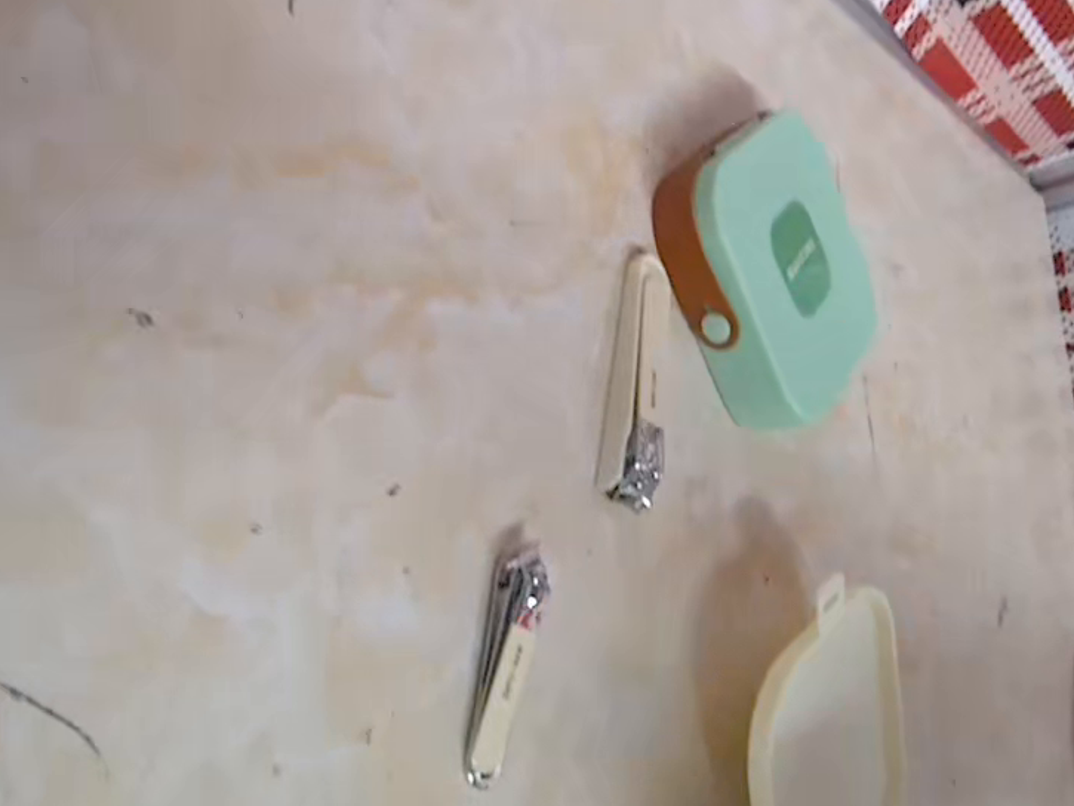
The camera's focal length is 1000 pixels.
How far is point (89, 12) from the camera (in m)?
0.225
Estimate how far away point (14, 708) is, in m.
0.187
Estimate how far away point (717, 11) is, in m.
0.452
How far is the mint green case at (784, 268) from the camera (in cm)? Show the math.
True size ≈ 12.2 cm
Endpoints: (778, 113), (791, 426)
Size in the image = √((791 − 778)² + (426 − 113)²) = 313 px
Depth = focal length × true size ÷ size in the image = 1000 × 12.2 ÷ 313 = 39.0 cm
